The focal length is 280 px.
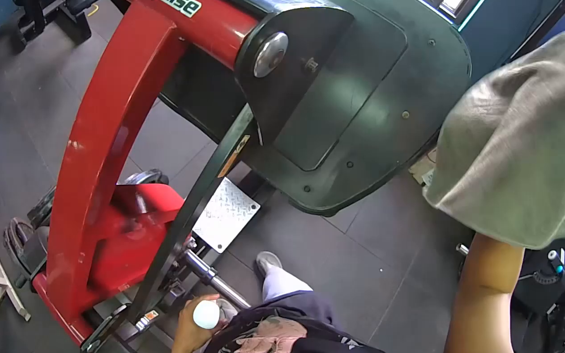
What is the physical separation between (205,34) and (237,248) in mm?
1338

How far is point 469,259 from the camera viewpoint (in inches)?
12.42

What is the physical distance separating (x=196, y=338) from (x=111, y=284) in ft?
1.20

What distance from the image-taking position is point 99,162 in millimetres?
314

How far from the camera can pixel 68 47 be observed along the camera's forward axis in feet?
5.62

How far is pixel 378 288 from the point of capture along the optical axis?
1549 millimetres

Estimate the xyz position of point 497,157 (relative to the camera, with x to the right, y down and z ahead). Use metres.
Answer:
(0.217, -0.016, 0.216)

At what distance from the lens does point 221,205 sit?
4.202 feet

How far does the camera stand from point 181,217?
18.42 inches

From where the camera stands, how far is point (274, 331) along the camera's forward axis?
0.41 metres

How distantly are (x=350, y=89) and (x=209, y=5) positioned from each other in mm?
322

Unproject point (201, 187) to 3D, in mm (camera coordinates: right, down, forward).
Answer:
(-138, 20, 456)

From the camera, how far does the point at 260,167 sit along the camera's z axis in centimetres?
61.0

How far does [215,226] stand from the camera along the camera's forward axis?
1251mm

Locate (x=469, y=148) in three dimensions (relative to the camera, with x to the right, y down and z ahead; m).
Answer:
(0.271, -0.038, 0.334)

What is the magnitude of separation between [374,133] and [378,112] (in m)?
0.04
